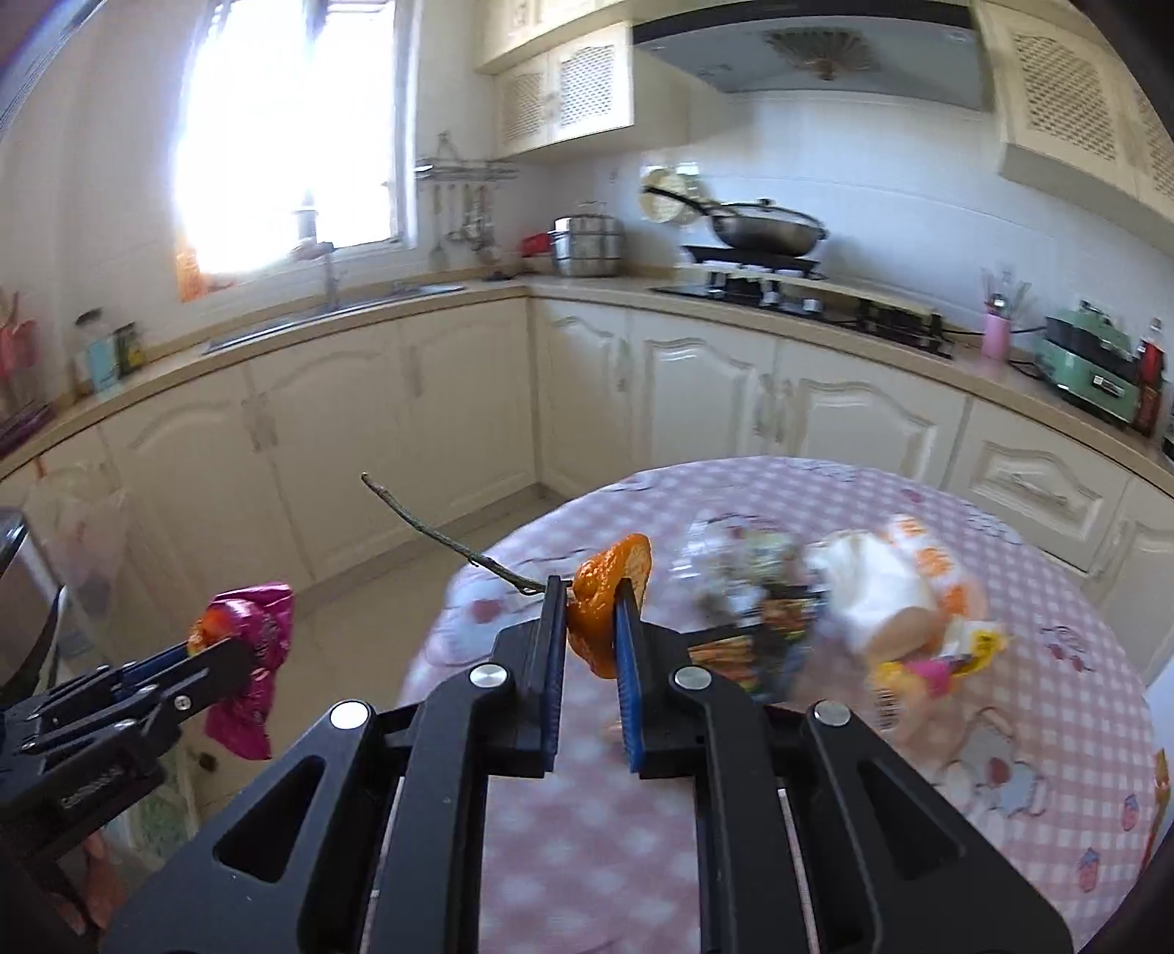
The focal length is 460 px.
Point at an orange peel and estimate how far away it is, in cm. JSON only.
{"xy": [610, 588], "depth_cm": 11.0}
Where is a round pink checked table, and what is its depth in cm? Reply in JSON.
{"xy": [893, 765], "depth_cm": 4.6}
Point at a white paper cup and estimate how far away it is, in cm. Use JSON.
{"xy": [888, 595], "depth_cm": 20.4}
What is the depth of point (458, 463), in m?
1.37
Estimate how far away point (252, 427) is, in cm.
87.2
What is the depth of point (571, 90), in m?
1.18
